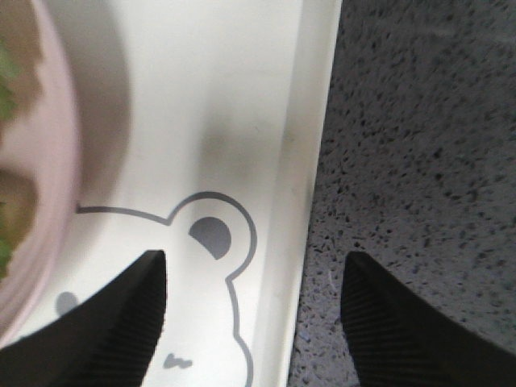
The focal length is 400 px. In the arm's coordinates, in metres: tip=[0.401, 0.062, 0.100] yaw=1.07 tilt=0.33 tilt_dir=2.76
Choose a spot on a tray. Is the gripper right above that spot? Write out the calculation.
Tray: at (201, 96)
Spot straight below the gripper: (260, 253)
Gap right in the image ≈ -0.024 m
Gap up in the image ≈ 0.061 m
Image right, in the arm's axes = (cos(yaw), sin(yaw)) = (cos(1.07), sin(1.07)) = (0.480, 0.877)
Image up, in the arm's axes = (-sin(yaw), cos(yaw)) = (-0.877, 0.480)
Move = gap right × image right + gap up × image up = -0.024 × (0.480, 0.877) + 0.061 × (-0.877, 0.480) = (-0.065, 0.008) m
Goal = tip + move = (0.401, 0.062) + (-0.065, 0.008) = (0.336, 0.070) m
Length of the move = √((-0.065)² + 0.008²) = 0.065 m
Lined up (within 0.02 m)? 0.065 ≥ 0.02, so no
